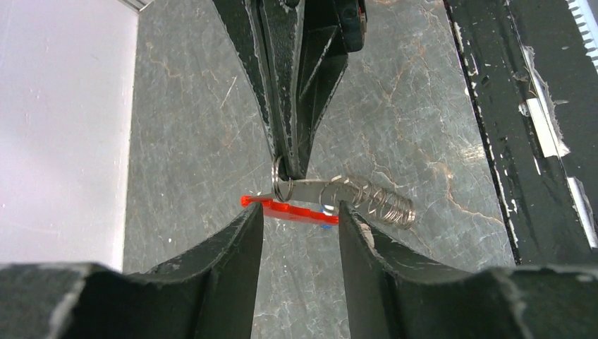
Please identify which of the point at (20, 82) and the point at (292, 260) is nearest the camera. the point at (292, 260)
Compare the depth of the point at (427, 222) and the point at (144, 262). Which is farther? the point at (144, 262)
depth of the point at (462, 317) 40 millimetres
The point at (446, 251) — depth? 356 millimetres
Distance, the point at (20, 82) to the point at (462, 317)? 812 millimetres
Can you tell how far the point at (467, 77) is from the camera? 384 millimetres
